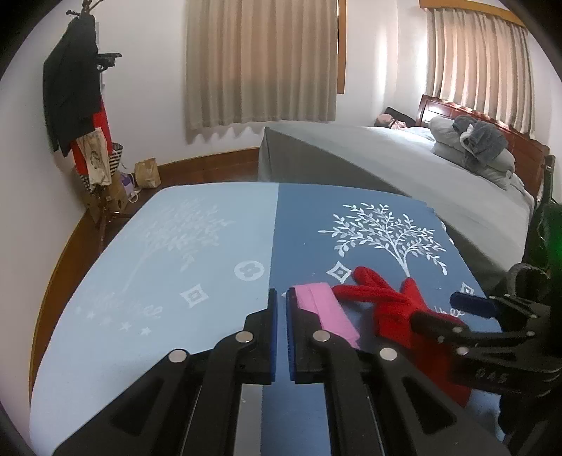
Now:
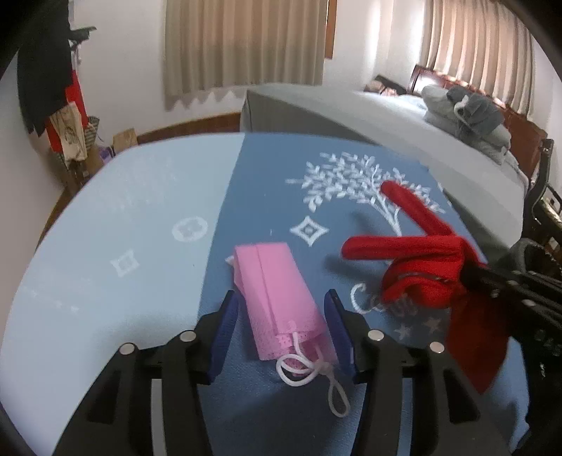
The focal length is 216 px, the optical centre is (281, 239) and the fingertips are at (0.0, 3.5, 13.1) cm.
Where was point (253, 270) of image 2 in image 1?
[308, 304]
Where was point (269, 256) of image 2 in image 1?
[318, 293]
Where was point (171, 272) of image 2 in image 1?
[239, 304]
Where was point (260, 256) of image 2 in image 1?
[312, 293]
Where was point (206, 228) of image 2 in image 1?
[263, 270]
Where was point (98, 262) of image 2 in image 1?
[169, 294]
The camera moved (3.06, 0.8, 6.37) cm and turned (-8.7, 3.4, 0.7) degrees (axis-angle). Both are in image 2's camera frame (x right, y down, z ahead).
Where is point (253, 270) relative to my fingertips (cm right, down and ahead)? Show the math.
Same point in image 1: (308, 304)
Lens distortion: small
Without the rotation = (308, 304) rotated by (8.7, -3.4, -0.7) degrees = (295, 269)
Parallax in x = 295 - 253 = 42 px
Pixels from centre = 295 - 281 = 14 px
Depth = (focal length × move right - pixels from centre × move ahead) / parallax = (216 × 3.06 - 14 × 6.37) / 42 = (660.96 - 89.18) / 42 = 571.78 / 42 = 13.6 cm
Right of the camera = (x - centre x) × depth / focal length = (253 - 281) × 13.6 / 216 = -1.8 cm
Down from the camera = (y - centre y) × depth / focal length = (270 - 239) × 13.6 / 216 = 2.0 cm
Offset = (right, down, depth) - fingertips = (-1.8, 2.0, 13.6) - (0.0, 3.5, 13.1) = (-1.8, -1.5, 0.5) cm
Between the fingers? maybe
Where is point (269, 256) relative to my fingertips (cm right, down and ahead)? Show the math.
Same point in image 1: (318, 293)
Lens distortion: small
Without the rotation = (318, 293) rotated by (8.7, -3.4, -0.7) degrees = (305, 259)
Parallax in x = 305 - 269 = 36 px
Pixels from centre = 305 - 281 = 24 px
Depth = (focal length × move right - pixels from centre × move ahead) / parallax = (216 × 3.06 - 24 × 6.37) / 36 = (660.96 - 152.88) / 36 = 508.08 / 36 = 14.1 cm
Right of the camera = (x - centre x) × depth / focal length = (269 - 281) × 14.1 / 216 = -0.8 cm
Down from the camera = (y - centre y) × depth / focal length = (256 - 239) × 14.1 / 216 = 1.1 cm
Offset = (right, down, depth) - fingertips = (-0.8, 1.1, 14.1) - (0.0, 3.5, 13.1) = (-0.8, -2.4, 1.0) cm
Between the fingers? no
